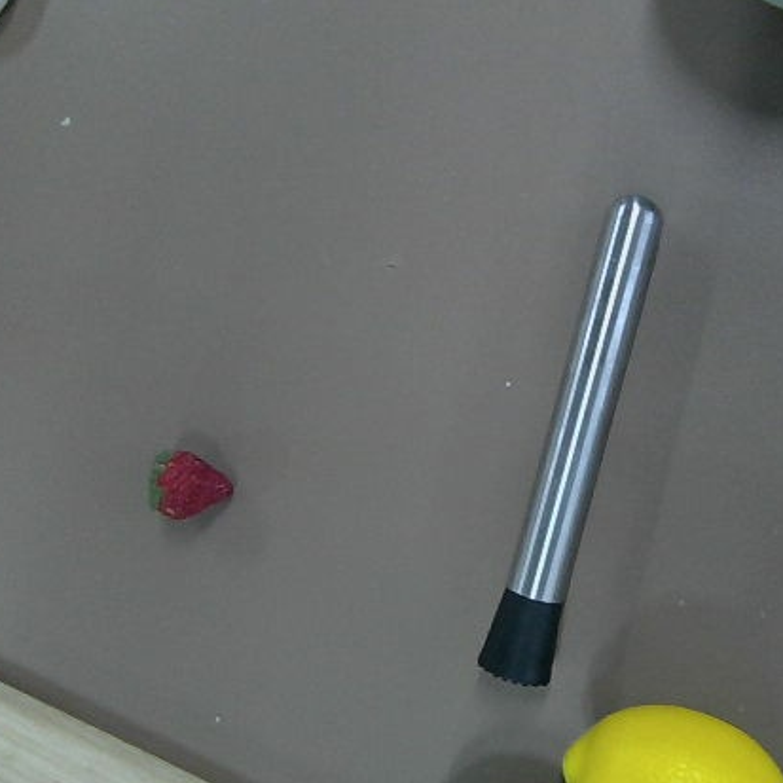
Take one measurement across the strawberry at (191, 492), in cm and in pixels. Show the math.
Physical size ~ 2.9 cm
Opposite edges: (191, 454), (191, 516)
Size in pixels = 516 - 454 = 62 px
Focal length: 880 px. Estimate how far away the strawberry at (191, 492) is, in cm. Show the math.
Depth = focal length * physical size / size in pixels = 880 * 2.9 / 62 = 41.2 cm
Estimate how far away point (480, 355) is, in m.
0.396
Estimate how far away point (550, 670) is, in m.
0.372
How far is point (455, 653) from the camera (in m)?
0.395
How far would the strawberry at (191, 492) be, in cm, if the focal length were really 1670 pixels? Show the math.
Depth = focal length * physical size / size in pixels = 1670 * 2.9 / 62 = 78.1 cm
